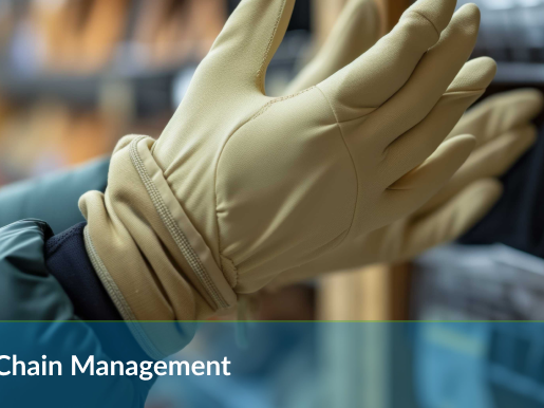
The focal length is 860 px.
* **object length the glove cuff near (151, 251):** 4.2 inches
* **the pair of beige gloves near (301, 159) depth:** 17.2 inches
* **direct distance the glove cuff near (151, 251)–the black sleeve cuff near (78, 275):** 1.6 inches
* **length (the pair of beige gloves near (301, 159)):** 9.3 inches
